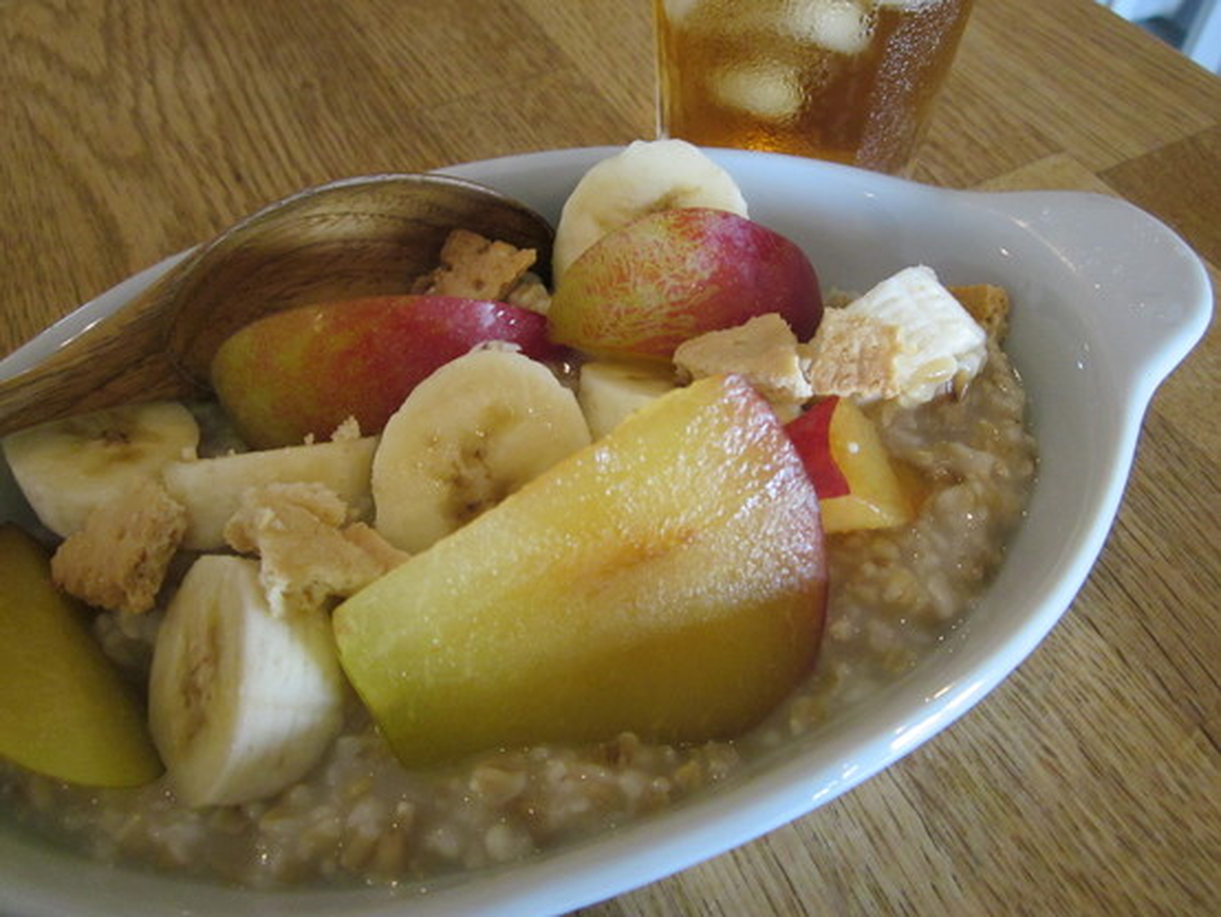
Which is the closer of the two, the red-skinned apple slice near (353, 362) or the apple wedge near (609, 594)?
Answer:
Pretty sure it's the apple wedge.
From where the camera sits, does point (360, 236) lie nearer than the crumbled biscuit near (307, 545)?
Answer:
no
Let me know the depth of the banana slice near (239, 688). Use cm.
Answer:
19.7 centimetres.
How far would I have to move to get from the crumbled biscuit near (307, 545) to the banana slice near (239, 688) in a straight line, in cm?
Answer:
About 2.0 centimetres apart.
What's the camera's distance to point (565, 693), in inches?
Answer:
It's 7.9 inches away.
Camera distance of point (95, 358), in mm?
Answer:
The camera is 234 millimetres from point (95, 358).
